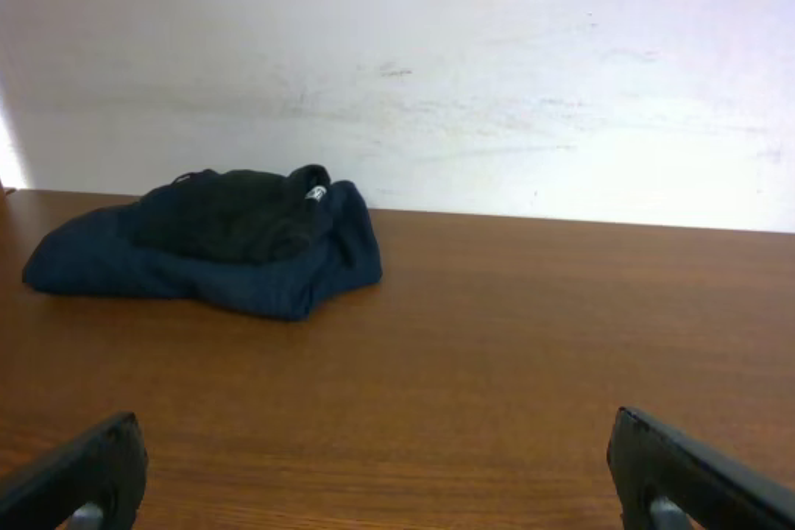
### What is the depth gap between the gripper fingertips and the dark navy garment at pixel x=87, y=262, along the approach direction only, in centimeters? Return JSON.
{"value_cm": 30.0}

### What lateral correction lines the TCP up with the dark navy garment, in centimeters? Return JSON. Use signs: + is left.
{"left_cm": 25.4}

